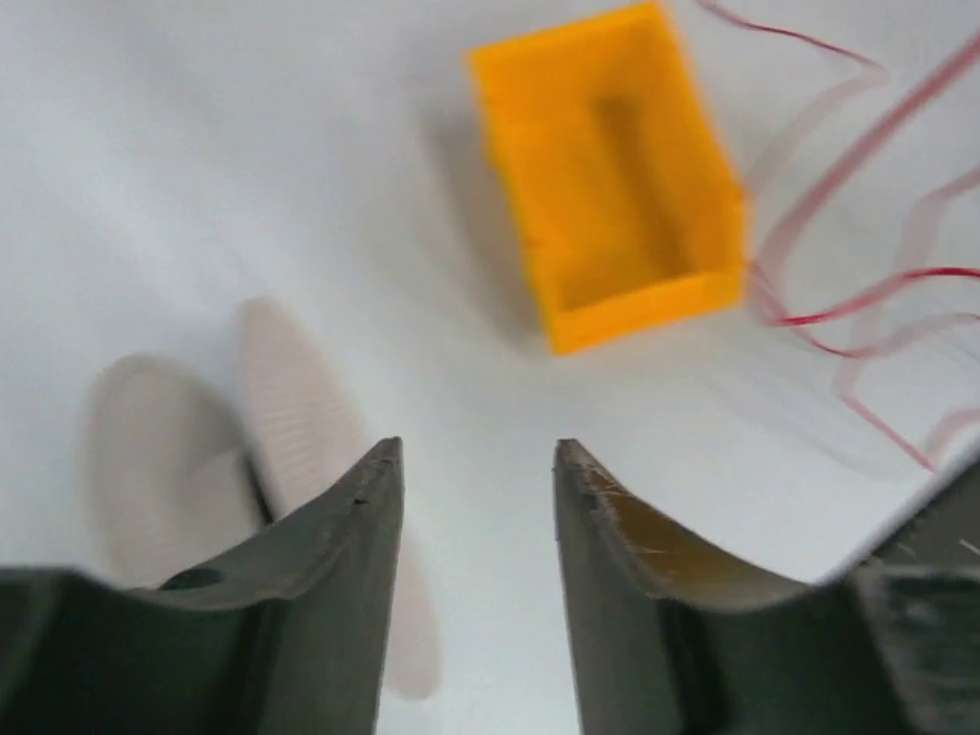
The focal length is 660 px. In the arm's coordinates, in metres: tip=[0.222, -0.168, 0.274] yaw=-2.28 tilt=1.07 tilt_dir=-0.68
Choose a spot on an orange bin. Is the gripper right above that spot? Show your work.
Orange bin: pixel (627, 199)
Going straight down, the gripper lands at: (502, 484)
Gap right in the picture ≈ 0.084 m
Gap up in the picture ≈ 0.186 m
Picture right, in the arm's axes = (cos(yaw), sin(yaw)) = (cos(-2.28), sin(-2.28)) = (-0.651, -0.759)
Picture up, in the arm's axes = (-sin(yaw), cos(yaw)) = (0.759, -0.651)
Move = gap right · picture right + gap up · picture up = 0.084 · (-0.651, -0.759) + 0.186 · (0.759, -0.651) = (0.086, -0.185) m
Goal = tip + move = (0.222, -0.168) + (0.086, -0.185) = (0.308, -0.353) m
Distance to move = √(0.086² + (-0.185)²) = 0.204 m
Lined up (within 0.02 m)? 0.204 ≥ 0.02, so no
